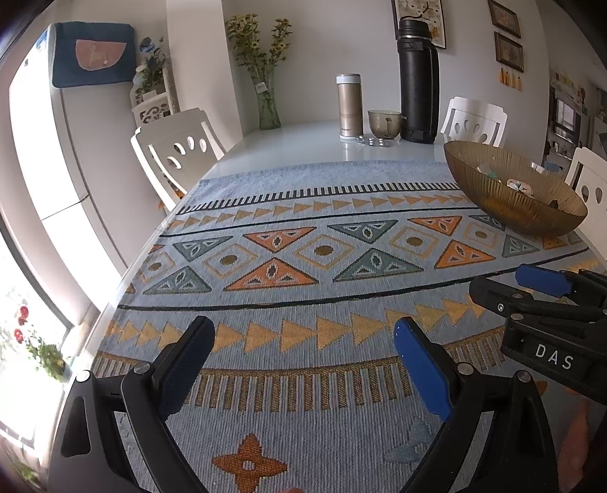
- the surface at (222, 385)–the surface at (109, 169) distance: 1014 mm.
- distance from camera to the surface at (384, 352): 144 mm.
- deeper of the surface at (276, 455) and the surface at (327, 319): The surface at (327, 319).
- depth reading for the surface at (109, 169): 692 mm.
